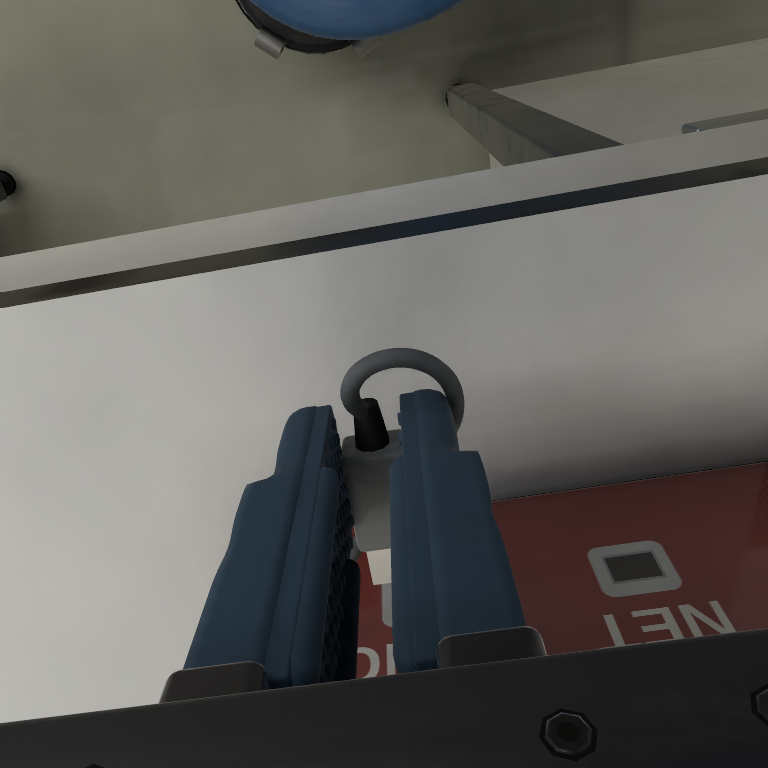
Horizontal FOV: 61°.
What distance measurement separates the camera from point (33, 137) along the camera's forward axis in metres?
1.005

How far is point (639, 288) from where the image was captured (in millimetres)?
185

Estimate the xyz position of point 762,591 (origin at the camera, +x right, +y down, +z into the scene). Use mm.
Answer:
(97, 53, 167)

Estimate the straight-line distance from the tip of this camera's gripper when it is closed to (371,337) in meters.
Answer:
0.048

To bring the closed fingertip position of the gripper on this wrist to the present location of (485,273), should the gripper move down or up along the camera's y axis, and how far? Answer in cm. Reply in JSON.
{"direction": "up", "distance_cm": 4.7}

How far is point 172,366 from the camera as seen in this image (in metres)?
0.194

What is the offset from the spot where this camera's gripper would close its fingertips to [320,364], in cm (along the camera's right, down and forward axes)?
(-1.7, -2.1, 4.2)

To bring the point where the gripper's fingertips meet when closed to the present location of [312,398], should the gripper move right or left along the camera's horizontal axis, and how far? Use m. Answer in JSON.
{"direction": "left", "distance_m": 0.020}

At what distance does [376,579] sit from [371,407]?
4.6 cm

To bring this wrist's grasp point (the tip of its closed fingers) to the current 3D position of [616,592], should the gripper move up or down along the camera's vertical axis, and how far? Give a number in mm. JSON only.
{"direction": "down", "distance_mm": 40}

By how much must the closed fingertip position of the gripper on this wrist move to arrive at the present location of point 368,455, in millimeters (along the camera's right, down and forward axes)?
(-1, 0, -10)

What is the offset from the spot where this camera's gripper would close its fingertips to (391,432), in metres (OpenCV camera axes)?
(0.004, -0.004, -0.002)

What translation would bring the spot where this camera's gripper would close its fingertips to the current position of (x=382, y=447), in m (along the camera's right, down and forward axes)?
(0.002, -0.002, -0.008)

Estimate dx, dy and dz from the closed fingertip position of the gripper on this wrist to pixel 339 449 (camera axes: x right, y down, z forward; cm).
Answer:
(-0.8, -0.1, -0.5)

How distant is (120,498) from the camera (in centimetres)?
21.6

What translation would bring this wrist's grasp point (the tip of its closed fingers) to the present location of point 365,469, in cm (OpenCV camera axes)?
(-0.2, 0.3, -0.9)

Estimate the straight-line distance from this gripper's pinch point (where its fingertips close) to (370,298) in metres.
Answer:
0.051

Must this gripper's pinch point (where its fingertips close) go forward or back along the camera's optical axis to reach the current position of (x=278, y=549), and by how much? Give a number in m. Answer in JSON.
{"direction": "back", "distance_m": 0.052}
